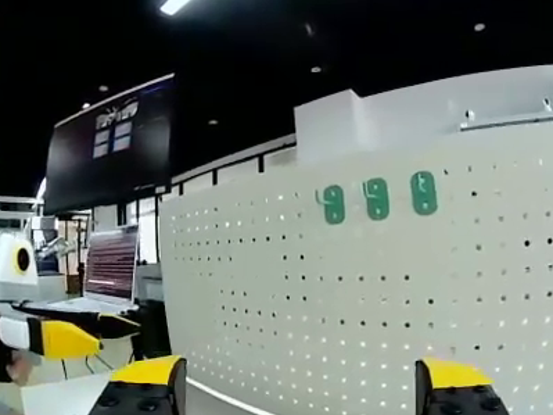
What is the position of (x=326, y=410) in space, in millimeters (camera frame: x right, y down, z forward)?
(63, 266, 316)

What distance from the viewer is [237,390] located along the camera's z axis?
16.39 inches

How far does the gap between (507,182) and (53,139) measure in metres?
1.277

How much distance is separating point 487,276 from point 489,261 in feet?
0.050

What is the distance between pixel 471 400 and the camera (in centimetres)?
5.6

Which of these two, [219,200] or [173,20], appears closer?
[219,200]

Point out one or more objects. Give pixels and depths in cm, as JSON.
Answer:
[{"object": "panel", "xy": [417, 285], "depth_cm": 26.7}]

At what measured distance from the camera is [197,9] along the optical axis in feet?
6.518

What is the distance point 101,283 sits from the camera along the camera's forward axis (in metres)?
0.817

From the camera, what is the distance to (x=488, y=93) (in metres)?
2.051

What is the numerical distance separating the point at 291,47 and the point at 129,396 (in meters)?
2.835

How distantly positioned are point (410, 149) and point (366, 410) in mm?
310

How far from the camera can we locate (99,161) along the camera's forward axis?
77.8 centimetres

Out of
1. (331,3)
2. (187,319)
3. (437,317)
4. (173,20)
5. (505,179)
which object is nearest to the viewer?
(505,179)

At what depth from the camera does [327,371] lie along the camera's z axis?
32.1 centimetres

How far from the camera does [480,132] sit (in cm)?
23.5

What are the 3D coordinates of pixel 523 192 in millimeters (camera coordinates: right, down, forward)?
(232, -19, 205)

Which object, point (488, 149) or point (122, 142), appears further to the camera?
point (122, 142)
